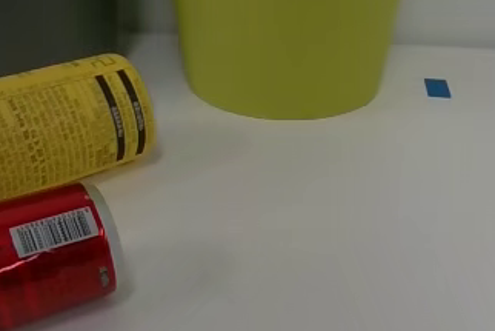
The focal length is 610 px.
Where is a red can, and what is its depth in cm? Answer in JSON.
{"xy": [23, 260], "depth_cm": 23.7}
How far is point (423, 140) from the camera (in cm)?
41.8
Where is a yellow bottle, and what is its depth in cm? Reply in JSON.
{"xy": [62, 123], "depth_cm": 31.8}
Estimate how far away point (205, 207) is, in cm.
34.2
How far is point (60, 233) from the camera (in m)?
0.244
